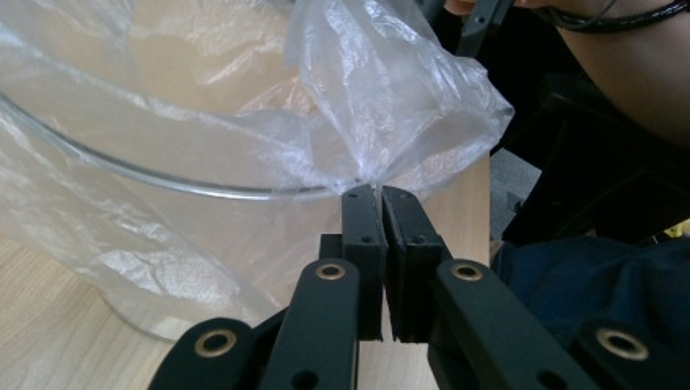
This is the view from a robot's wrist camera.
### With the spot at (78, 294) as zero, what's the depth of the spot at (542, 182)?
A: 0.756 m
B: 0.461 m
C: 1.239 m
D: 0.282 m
D: 0.282 m

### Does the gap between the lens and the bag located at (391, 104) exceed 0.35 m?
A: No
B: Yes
A: No

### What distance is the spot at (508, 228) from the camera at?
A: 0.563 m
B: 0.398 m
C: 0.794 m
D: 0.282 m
A: 0.563 m

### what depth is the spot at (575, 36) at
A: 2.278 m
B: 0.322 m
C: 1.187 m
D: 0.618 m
B: 0.322 m

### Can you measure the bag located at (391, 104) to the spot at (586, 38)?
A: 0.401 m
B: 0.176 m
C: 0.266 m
C: 0.266 m

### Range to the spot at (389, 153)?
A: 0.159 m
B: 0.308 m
A: 0.159 m

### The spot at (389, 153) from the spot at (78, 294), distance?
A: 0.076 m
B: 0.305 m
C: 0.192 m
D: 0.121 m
C: 0.192 m

